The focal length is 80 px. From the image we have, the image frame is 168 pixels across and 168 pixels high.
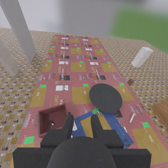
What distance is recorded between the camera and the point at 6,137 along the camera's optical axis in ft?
3.32

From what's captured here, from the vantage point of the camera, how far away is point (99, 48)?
119.5 cm

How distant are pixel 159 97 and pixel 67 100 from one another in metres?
2.36

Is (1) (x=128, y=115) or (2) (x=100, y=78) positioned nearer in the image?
(1) (x=128, y=115)

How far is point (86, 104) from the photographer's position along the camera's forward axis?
55.1cm

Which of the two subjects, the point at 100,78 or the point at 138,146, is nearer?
the point at 138,146

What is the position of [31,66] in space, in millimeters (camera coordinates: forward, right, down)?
(1999, -1417, -478)

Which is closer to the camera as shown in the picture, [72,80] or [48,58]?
[72,80]

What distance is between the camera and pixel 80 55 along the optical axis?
0.99 metres

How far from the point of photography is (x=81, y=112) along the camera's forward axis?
1.672 feet

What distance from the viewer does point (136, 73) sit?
238.7cm

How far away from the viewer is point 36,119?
445 mm

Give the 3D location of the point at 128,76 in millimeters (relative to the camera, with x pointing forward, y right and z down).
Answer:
(2239, 1288, -210)

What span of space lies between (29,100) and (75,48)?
1249mm

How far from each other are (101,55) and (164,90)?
2.23 meters

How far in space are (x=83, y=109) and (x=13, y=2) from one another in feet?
8.17

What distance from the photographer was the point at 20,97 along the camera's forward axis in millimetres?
1407

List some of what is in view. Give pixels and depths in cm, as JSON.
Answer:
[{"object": "bin", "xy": [52, 116], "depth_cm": 46.6}, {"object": "pen", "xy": [132, 117], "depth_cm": 52.5}, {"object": "plug", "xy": [51, 123], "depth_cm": 42.5}, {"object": "plate", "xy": [105, 98], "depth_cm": 60.6}, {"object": "bolt", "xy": [97, 113], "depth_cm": 50.3}]
